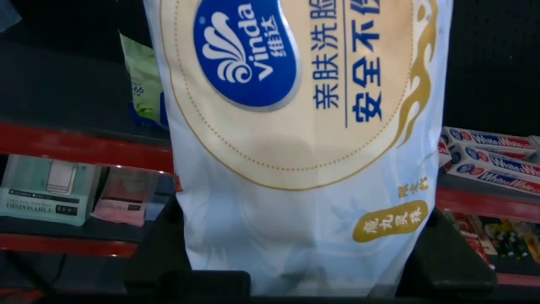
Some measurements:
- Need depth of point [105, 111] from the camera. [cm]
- I'd say 35.2 cm.
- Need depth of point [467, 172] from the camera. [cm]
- I'd say 43.7 cm.
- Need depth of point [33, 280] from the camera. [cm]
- I'd say 85.5 cm.
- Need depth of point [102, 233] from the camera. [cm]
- I'd say 64.5 cm.
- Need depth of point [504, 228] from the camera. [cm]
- I'd say 92.3 cm.
